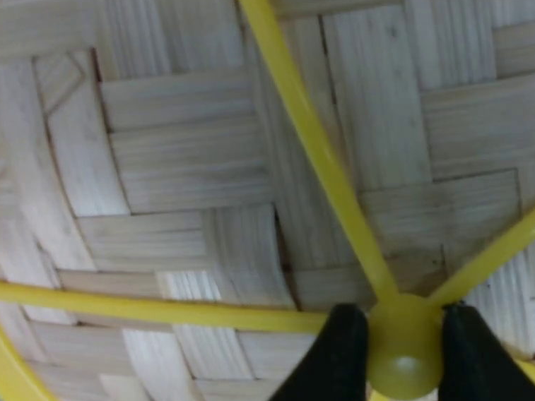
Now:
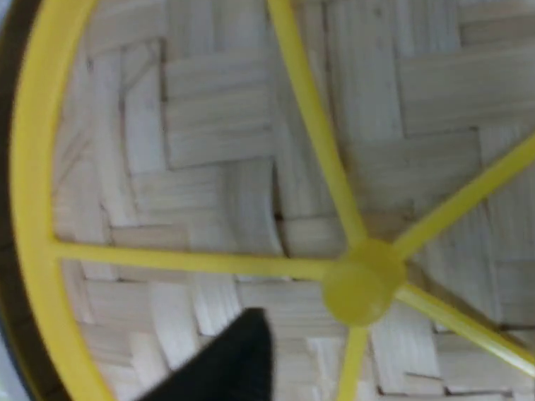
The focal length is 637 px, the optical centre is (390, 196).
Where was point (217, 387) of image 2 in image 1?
on the gripper
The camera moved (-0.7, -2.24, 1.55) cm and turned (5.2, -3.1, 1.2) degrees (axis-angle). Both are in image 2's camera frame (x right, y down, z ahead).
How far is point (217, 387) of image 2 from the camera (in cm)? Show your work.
Same point in image 1: it moves with the camera, so can't triangulate
Depth by eye ≈ 8.7 cm
